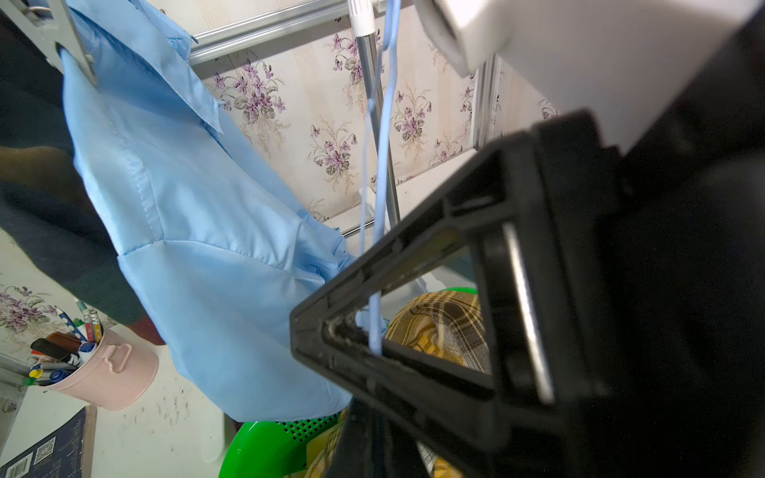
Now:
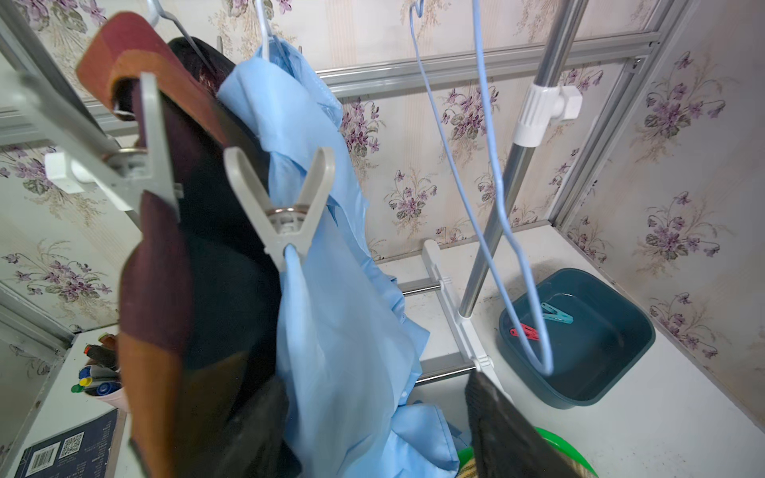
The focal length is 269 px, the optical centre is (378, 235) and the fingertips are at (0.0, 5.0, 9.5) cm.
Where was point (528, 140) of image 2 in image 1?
[360, 27]
